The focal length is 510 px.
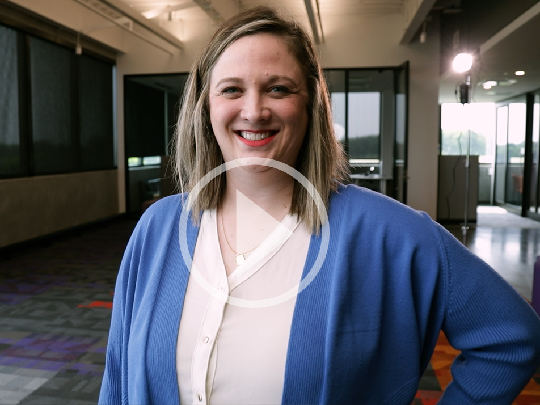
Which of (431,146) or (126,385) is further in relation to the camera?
(431,146)

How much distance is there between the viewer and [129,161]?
9.90m

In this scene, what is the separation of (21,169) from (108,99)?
3.11 metres

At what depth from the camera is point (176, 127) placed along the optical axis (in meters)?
1.37

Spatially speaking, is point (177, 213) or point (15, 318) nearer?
point (177, 213)

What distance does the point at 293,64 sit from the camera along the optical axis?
1.01 metres

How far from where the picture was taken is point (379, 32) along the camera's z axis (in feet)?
29.6

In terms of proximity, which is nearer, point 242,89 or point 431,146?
point 242,89

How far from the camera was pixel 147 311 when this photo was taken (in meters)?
1.03

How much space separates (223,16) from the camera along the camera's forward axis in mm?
7920

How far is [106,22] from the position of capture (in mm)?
8197

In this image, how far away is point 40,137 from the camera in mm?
7316

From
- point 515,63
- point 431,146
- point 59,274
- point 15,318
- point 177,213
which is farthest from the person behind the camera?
point 431,146

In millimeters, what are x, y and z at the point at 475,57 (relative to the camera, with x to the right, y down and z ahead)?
(2979, -2117, 7584)

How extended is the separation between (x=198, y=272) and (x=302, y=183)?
0.29 meters

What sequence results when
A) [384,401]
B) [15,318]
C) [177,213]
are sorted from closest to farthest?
[384,401] → [177,213] → [15,318]

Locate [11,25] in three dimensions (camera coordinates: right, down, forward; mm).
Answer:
(-3372, -2306, 6579)

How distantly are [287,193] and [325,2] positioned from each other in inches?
308

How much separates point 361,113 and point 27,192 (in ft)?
18.5

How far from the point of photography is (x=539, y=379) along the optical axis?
311 cm

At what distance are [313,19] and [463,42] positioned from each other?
2.40 m

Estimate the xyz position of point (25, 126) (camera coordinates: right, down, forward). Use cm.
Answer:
(-335, -104, 692)

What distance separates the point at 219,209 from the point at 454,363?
586 millimetres
